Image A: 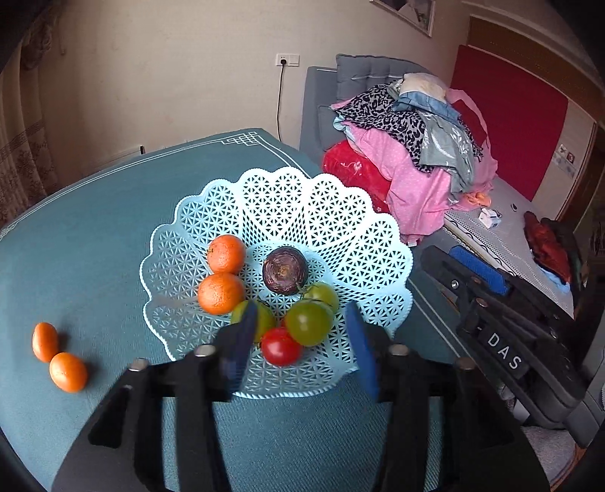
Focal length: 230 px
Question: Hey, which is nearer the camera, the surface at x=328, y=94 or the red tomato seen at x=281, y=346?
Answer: Comparing how far the surface at x=328, y=94 and the red tomato seen at x=281, y=346 are from the camera, the nearer is the red tomato seen at x=281, y=346.

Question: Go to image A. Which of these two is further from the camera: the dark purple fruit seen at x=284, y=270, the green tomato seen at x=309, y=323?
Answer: Comparing the dark purple fruit seen at x=284, y=270 with the green tomato seen at x=309, y=323, the object at greater depth is the dark purple fruit.

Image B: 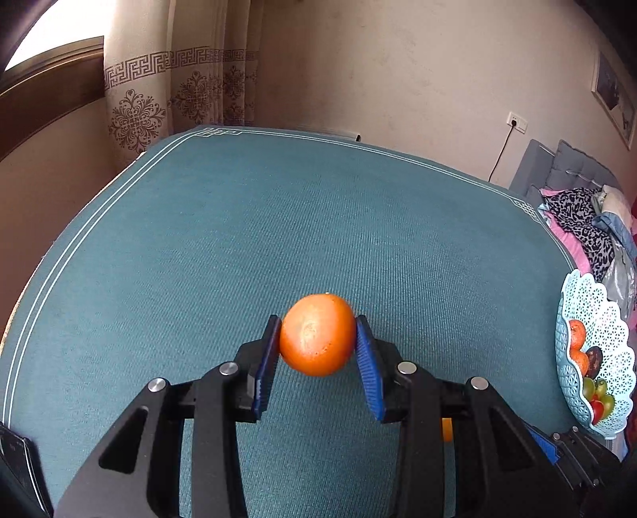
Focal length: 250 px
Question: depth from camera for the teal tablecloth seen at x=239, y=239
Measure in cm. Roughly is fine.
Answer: The image puts the teal tablecloth seen at x=239, y=239 at a depth of 20 cm.

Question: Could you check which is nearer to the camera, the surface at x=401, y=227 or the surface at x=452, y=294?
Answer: Comparing the surface at x=401, y=227 and the surface at x=452, y=294, the smaller distance from the camera belongs to the surface at x=452, y=294.

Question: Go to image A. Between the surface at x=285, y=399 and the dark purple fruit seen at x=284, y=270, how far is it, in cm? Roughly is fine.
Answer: The actual distance between the dark purple fruit seen at x=284, y=270 and the surface at x=285, y=399 is close to 11 cm.

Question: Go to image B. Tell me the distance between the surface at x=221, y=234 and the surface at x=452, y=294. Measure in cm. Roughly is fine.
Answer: The direct distance between the surface at x=221, y=234 and the surface at x=452, y=294 works out to 22 cm.

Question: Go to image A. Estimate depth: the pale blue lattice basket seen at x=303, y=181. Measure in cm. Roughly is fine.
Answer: The pale blue lattice basket seen at x=303, y=181 is at a depth of 25 cm.

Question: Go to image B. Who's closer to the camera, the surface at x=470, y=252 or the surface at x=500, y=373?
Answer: Comparing the surface at x=470, y=252 and the surface at x=500, y=373, the smaller distance from the camera belongs to the surface at x=500, y=373.

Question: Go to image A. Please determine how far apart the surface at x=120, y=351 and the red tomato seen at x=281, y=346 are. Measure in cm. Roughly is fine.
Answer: Going straight from the surface at x=120, y=351 to the red tomato seen at x=281, y=346 covers 15 cm.

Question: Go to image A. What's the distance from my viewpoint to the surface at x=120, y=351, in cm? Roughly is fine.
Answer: The z-distance from the camera to the surface at x=120, y=351 is 15 cm.

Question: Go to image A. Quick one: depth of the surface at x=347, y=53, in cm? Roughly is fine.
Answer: The surface at x=347, y=53 has a depth from the camera of 132 cm.

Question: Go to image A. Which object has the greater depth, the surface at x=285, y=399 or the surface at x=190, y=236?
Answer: Of the surface at x=285, y=399 and the surface at x=190, y=236, the camera is farther from the surface at x=190, y=236.

